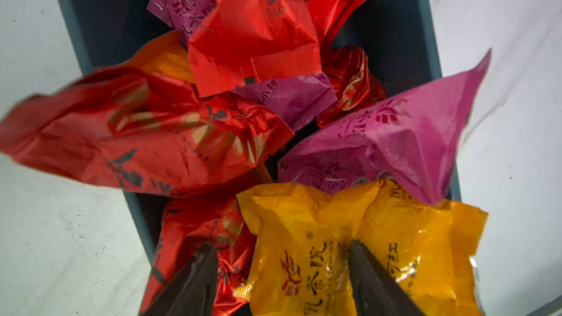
(1) What's the distance to the tea bags at pixel <250, 45> from the camera position?
Solution: In camera coordinates, the tea bags at pixel <250, 45> has a depth of 3 inches.
(2) I'm the arm. In my wrist camera, how far is the tea bags at pixel <250, 45> above or below where I'm pointing?
Solution: Seen from the wrist camera, the tea bags at pixel <250, 45> sits off the gripper axis vertically, at 3 inches up.
